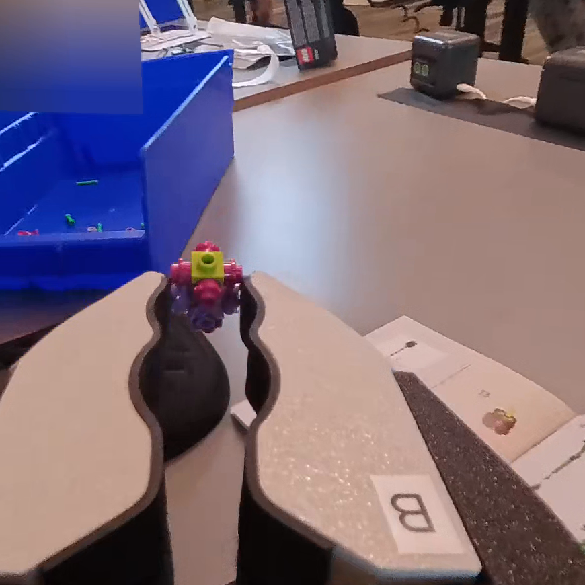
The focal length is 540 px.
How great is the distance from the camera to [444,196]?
17.83 inches

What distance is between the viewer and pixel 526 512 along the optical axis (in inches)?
2.97

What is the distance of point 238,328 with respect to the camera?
32.8 centimetres

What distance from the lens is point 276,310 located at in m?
0.112

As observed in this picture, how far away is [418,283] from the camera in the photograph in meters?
0.353

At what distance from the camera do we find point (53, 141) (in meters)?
0.566
